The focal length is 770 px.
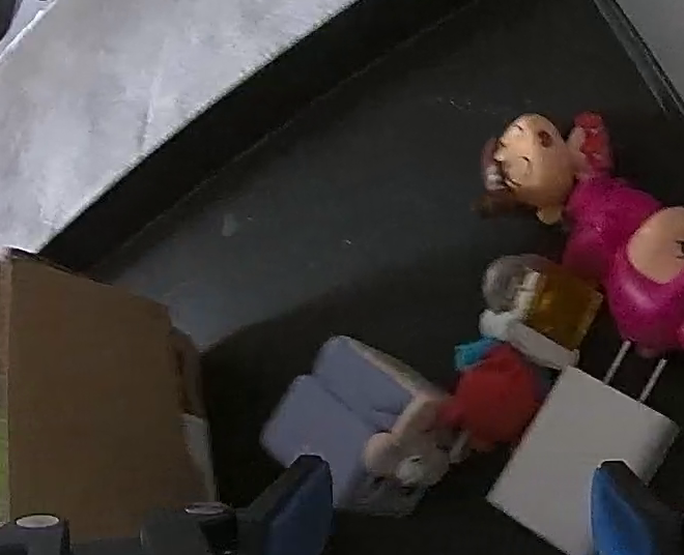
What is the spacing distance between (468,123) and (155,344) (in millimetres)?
144

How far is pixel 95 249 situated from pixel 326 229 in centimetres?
14.8

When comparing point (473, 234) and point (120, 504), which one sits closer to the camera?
point (120, 504)

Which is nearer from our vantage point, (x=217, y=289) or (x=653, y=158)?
(x=653, y=158)

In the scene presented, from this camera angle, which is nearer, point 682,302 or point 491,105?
point 682,302

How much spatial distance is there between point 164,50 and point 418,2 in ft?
0.697

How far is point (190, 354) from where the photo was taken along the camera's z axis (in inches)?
12.22

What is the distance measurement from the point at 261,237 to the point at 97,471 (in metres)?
0.133

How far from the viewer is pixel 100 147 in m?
0.468

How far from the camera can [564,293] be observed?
21.8 cm

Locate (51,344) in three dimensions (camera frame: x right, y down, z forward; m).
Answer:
(-0.099, 0.022, 0.249)

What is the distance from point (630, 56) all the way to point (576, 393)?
124 millimetres

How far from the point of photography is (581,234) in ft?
0.719

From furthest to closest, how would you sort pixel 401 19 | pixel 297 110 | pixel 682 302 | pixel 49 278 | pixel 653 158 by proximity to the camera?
pixel 297 110
pixel 401 19
pixel 49 278
pixel 653 158
pixel 682 302

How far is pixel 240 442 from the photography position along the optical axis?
30.0 cm

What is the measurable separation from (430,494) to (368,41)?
186mm

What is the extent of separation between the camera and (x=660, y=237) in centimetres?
19.2

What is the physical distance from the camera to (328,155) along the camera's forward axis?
323mm

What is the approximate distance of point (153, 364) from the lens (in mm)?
279

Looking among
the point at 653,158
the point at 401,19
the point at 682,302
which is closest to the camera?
the point at 682,302

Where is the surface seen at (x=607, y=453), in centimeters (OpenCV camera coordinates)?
(7.1, 4.8, 19.6)

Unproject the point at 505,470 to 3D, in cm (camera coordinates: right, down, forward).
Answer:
(4.6, 5.5, 21.2)

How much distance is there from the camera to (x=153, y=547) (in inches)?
3.45
